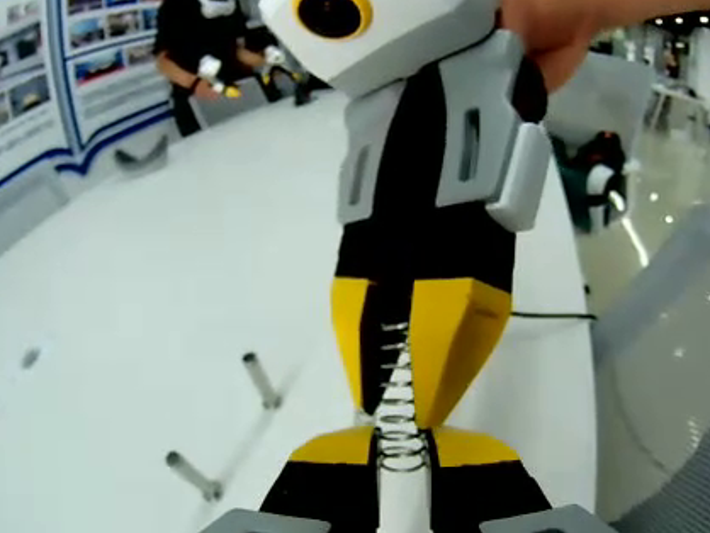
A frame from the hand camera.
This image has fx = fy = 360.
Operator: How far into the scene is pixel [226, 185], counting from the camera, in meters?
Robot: 0.670 m
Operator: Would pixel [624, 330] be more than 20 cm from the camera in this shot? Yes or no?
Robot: yes
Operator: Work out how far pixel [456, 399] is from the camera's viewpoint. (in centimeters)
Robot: 10.1 cm
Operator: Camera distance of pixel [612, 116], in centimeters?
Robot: 85.3 cm
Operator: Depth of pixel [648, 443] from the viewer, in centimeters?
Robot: 18.1 cm
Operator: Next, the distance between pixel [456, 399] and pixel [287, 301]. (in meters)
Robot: 0.287 m
